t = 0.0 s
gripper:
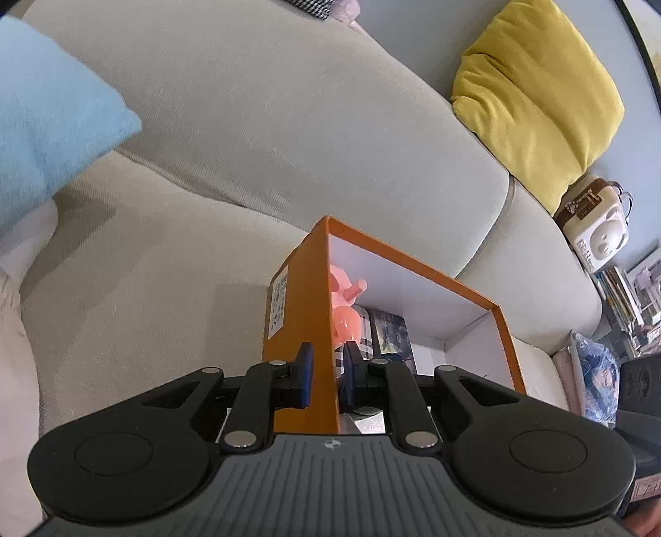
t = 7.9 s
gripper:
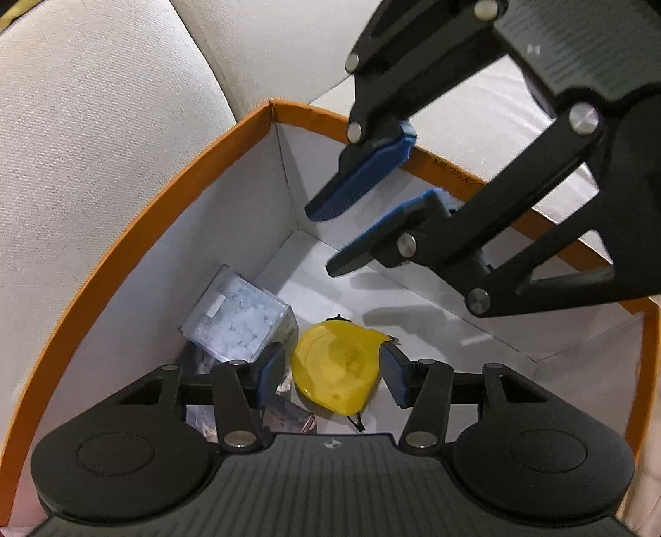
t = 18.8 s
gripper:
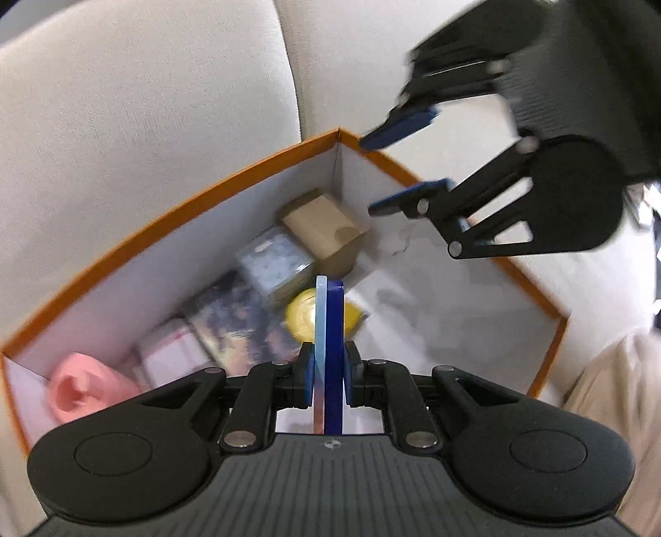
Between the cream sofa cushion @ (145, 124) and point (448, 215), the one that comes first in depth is point (448, 215).
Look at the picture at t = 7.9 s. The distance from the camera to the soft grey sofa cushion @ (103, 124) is 17.3 cm.
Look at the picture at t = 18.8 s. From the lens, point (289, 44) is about 29.7 cm away.
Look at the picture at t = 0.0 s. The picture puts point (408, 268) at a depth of 32.1 cm.
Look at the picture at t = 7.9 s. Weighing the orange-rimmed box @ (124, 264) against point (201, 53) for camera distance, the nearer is the orange-rimmed box @ (124, 264).
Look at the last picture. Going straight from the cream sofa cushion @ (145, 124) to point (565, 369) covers 54.7 cm.
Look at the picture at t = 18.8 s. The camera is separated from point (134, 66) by 21.0 cm.
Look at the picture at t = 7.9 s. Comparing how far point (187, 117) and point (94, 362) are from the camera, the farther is point (187, 117).
